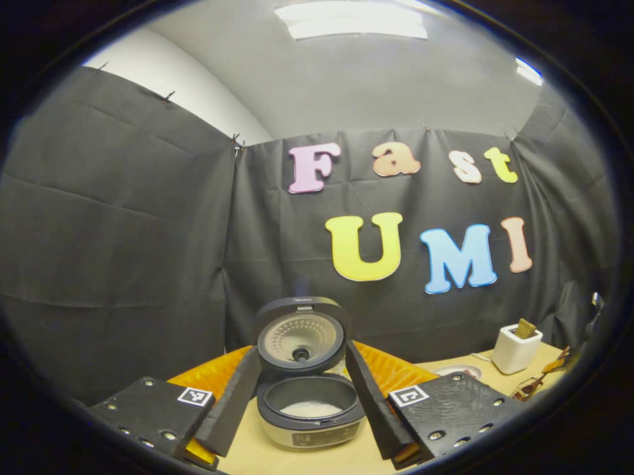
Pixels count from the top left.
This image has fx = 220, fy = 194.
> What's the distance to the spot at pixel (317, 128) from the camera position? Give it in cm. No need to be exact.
286 centimeters
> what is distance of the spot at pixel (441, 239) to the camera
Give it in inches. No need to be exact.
33 inches
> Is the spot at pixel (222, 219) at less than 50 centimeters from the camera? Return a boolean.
False
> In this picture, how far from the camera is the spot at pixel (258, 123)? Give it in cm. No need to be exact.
270 centimeters
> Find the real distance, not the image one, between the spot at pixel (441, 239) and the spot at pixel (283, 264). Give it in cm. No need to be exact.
76 centimeters
